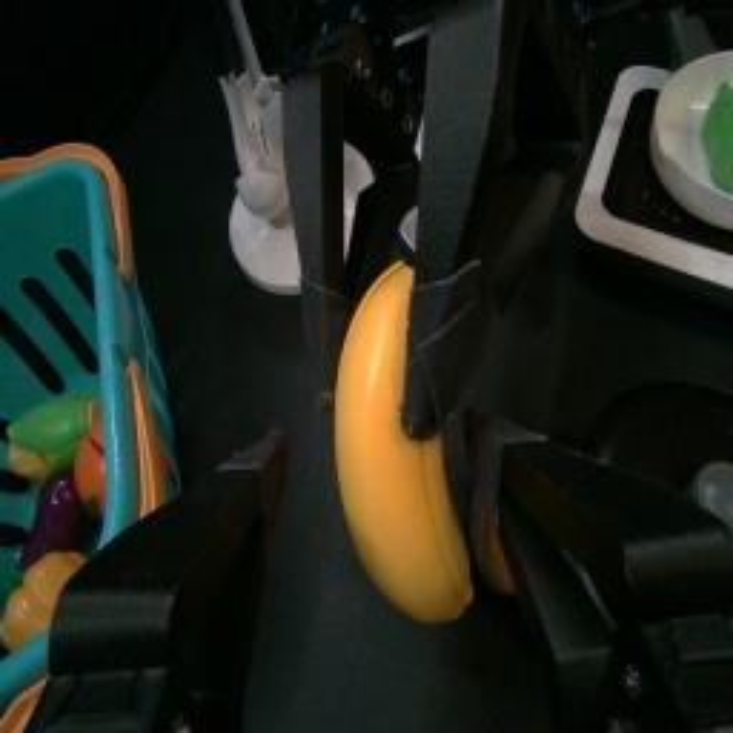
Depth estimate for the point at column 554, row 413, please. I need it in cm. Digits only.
31.9
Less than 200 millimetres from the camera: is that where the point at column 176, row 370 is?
no
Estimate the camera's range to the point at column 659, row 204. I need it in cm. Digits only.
34.9
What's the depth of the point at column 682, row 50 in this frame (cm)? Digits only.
40.0
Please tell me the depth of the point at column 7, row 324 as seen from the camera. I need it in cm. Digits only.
36.2
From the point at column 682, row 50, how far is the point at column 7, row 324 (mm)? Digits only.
608
